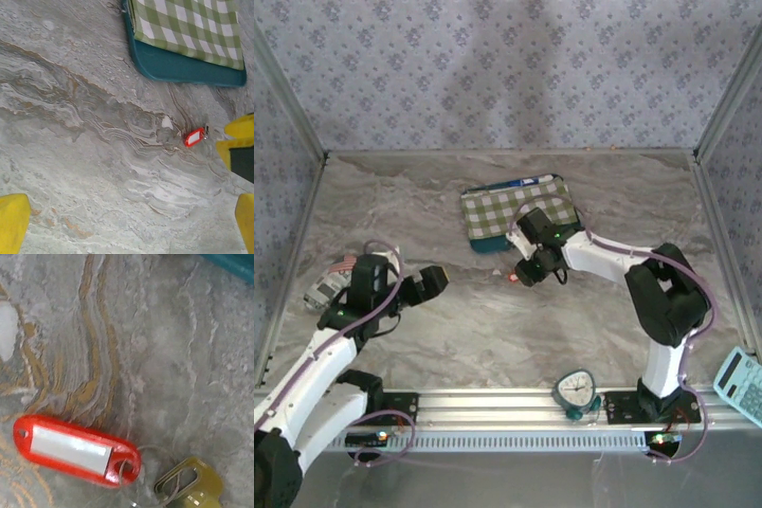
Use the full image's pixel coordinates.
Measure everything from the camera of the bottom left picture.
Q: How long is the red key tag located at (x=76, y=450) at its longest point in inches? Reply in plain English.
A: I'd guess 1.9 inches.
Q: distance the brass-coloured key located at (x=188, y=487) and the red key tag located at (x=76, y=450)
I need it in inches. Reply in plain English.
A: They're about 1.8 inches apart.
